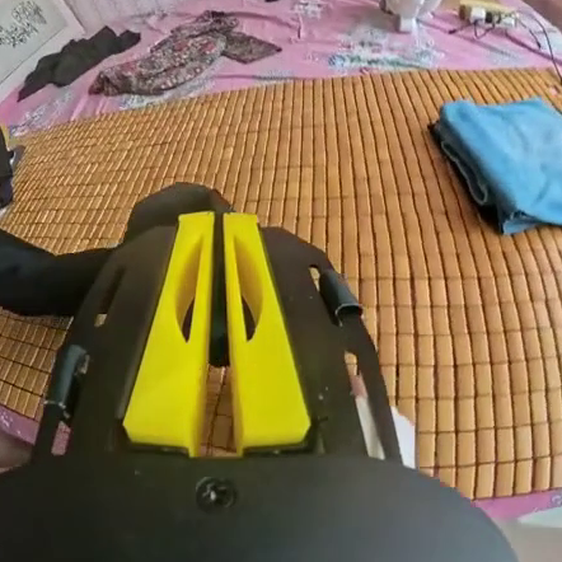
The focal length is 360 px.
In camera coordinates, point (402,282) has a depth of 0.443 metres.
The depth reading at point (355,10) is 0.868 metres.
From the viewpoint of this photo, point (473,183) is 0.468 metres away.
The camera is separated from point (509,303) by 0.401 metres.
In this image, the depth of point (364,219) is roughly 0.503 metres.
